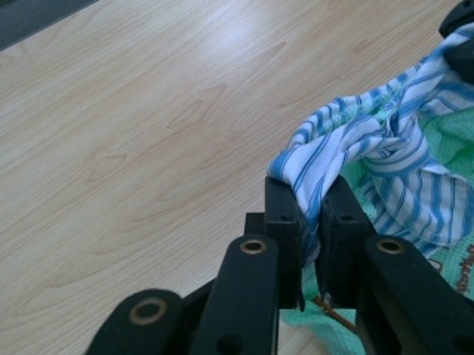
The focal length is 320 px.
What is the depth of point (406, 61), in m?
0.276
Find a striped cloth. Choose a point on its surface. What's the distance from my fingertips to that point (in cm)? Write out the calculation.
Where the fingertips would meet: pixel (295, 199), depth ≈ 11.4 cm
Striped cloth: pixel (363, 129), depth ≈ 9.2 cm
Forward = object depth - fingertip depth = 9.2 - 11.4 = -2.2 cm
Right of the fingertips ≈ 1.8 cm
Down from the fingertips ≈ -2.1 cm
Straight-line distance = √(forward² + right² + down²) = √((-2.2)² + 1.8² + (-2.1)²) = 3.5 cm
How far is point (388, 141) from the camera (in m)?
0.097
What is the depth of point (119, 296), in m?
0.196
